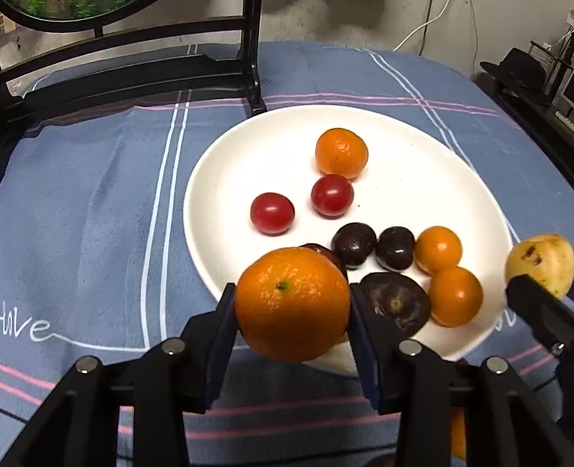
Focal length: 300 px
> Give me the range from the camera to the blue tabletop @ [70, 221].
204 mm.
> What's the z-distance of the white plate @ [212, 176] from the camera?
217 mm.
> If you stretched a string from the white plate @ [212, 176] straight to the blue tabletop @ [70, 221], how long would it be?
131 mm.
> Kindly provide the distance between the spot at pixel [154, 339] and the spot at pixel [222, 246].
75 mm.
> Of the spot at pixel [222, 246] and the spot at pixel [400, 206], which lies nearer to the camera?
The spot at pixel [222, 246].
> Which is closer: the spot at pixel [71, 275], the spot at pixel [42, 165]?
The spot at pixel [71, 275].
